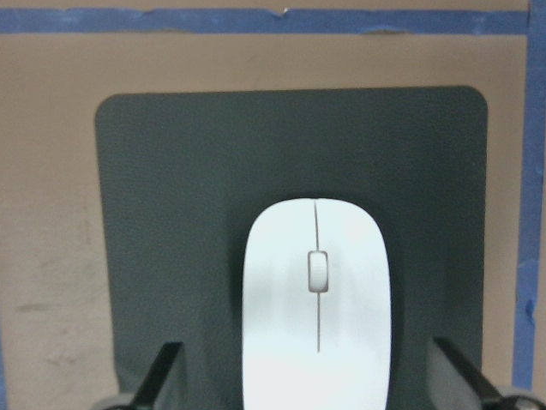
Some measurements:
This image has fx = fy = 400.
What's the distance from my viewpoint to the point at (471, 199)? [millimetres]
173 mm.
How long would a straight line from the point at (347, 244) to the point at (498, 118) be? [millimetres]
87 mm.
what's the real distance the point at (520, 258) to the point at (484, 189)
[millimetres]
36 mm.
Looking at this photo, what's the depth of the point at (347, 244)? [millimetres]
156 mm.
